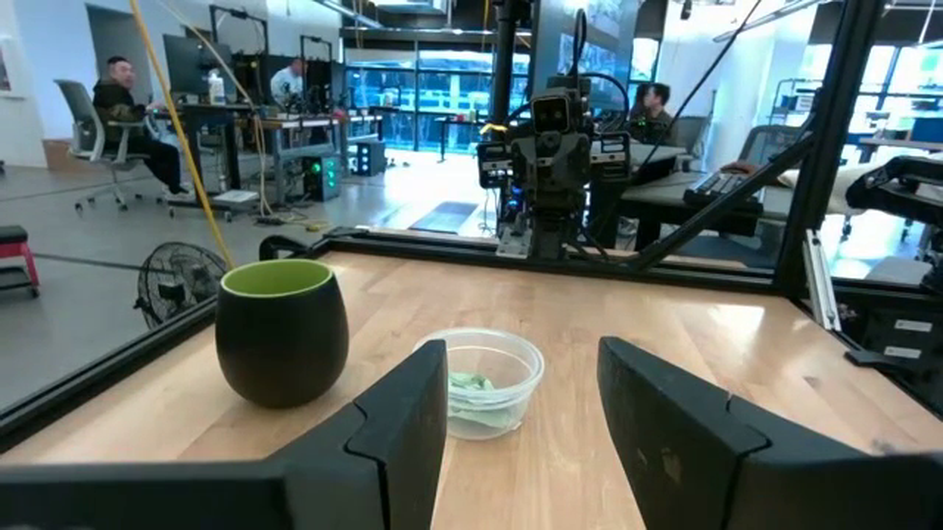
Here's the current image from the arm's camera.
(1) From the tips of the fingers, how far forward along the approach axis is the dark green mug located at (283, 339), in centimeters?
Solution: 22.0 centimeters
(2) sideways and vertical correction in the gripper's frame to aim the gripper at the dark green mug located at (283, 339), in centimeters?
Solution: 15.4 centimeters left, 11.5 centimeters down
